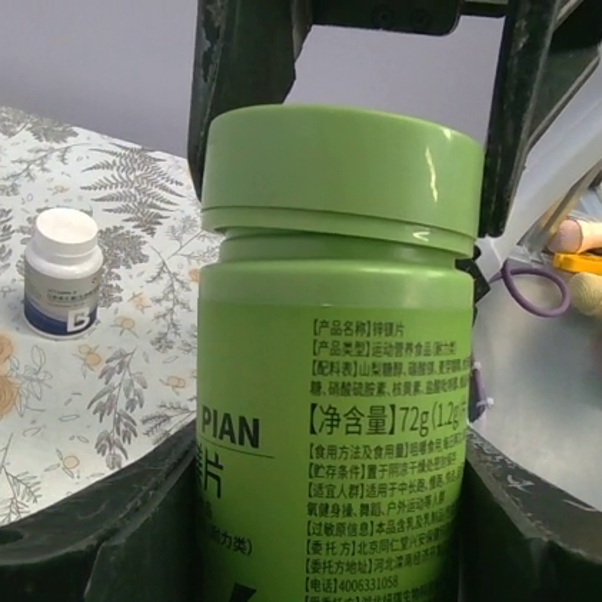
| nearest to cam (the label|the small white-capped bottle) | the label |
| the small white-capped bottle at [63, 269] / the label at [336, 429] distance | 15 inches |
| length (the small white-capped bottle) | 4 inches |
